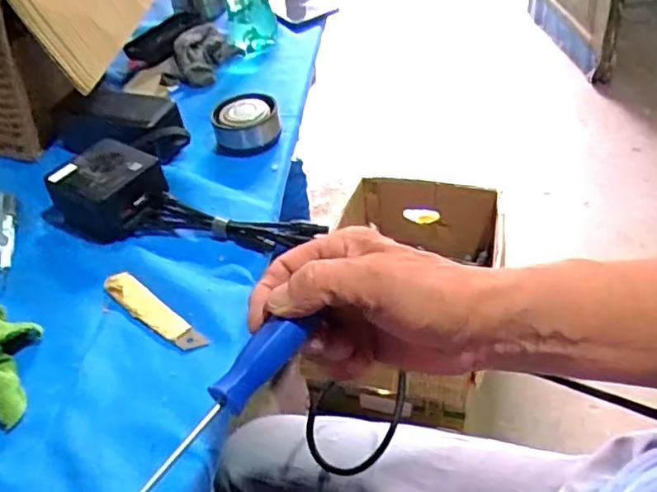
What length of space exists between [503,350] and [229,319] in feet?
0.71

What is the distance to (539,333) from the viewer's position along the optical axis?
31.4cm

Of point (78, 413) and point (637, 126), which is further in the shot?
point (637, 126)

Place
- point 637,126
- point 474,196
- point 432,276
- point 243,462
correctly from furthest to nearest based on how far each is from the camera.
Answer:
point 637,126
point 474,196
point 243,462
point 432,276

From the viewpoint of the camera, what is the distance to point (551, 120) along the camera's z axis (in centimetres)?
161.9

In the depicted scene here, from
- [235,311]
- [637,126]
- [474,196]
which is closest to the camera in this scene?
[235,311]

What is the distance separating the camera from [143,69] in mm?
773

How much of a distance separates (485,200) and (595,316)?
3.036 feet

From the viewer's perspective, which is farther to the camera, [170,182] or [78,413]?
[170,182]

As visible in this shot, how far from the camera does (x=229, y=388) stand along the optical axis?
283mm

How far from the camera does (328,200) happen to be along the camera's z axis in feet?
4.96

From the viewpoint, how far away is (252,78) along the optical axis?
29.17 inches

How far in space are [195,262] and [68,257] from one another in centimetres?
11.5

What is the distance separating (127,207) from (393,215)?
2.651 ft

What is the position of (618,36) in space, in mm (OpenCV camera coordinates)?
(781, -563, 1674)

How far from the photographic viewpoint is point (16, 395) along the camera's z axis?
1.378ft

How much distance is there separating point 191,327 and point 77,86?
28.6 cm

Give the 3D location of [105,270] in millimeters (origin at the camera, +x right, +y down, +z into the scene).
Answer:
(-183, 20, 508)

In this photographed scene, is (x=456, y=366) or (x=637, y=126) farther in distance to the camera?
(x=637, y=126)

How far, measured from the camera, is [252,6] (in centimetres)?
75.4

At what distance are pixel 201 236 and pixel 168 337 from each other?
103 millimetres

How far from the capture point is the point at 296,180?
1.01 metres

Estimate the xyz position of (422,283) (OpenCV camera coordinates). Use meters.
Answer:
(0.044, 0.018, 0.292)
